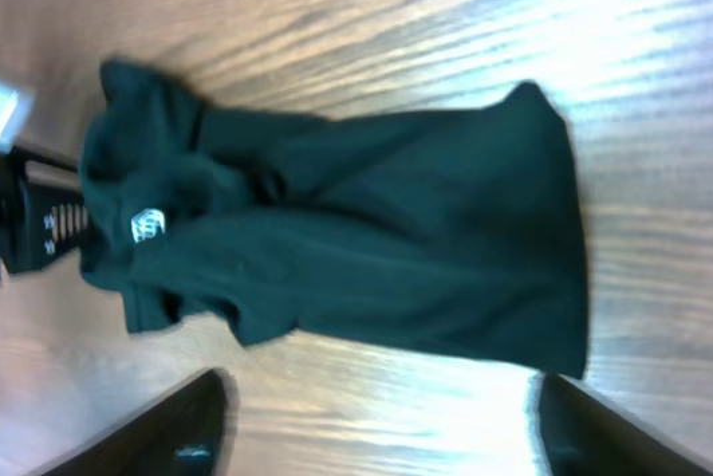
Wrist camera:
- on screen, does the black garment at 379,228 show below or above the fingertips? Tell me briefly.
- In the picture, the black garment at 379,228 is above the fingertips.
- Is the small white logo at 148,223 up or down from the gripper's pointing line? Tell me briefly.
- You'd move down.
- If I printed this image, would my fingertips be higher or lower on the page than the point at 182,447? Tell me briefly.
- In the image, the fingertips appear higher than the point at 182,447.
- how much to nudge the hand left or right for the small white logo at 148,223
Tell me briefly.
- Around 16.9cm to the left.
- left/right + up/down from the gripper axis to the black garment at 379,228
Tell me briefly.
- Shift 0.2cm to the left and 3.3cm down.
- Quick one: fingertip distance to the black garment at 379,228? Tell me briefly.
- Roughly 16.5cm.
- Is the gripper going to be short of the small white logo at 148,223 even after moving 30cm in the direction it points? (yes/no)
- no
